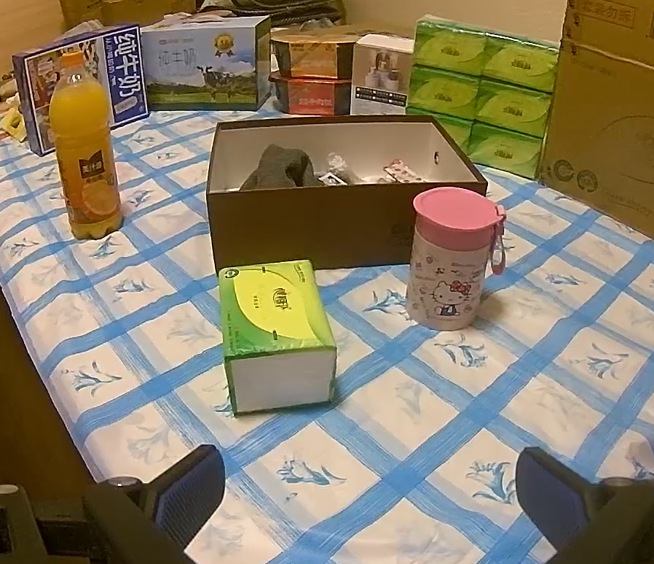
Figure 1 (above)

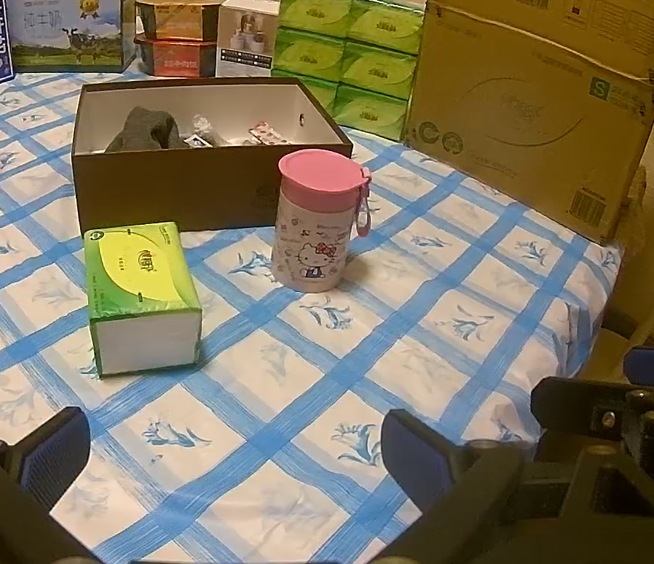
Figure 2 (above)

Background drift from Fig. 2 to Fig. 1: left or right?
right
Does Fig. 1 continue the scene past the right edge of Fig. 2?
no
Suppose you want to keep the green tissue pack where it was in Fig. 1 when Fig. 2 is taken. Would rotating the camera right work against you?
yes
